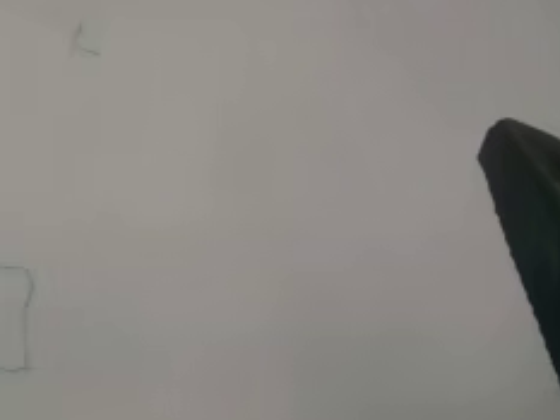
How far into the scene is point (474,234), counting from the camera? Round it.
39 cm
Give me the range from the camera to point (78,207). Round it.
36 cm
How far back from the lens is point (400,313)? Round it.
39 cm
Is point (203,109) out past 18 cm from the camera?
yes
Is point (171,310) more distant from the camera than 70 cm?
no
Let me know whether point (368,20) is farther from the camera than 20 cm.
yes
Estimate how far from the lens point (200,406) is. Round it.
37 cm
How much is the distance from point (171,310) to point (368,20)? Round it.
17 cm
